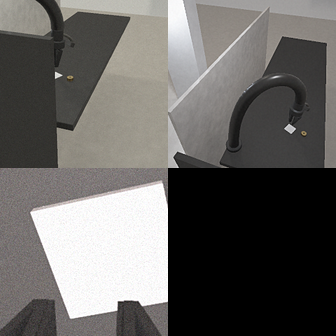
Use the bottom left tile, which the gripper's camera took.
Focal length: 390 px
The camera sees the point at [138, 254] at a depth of 160 mm.
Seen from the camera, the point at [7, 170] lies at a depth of 156 mm.
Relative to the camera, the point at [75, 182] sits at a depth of 154 mm.
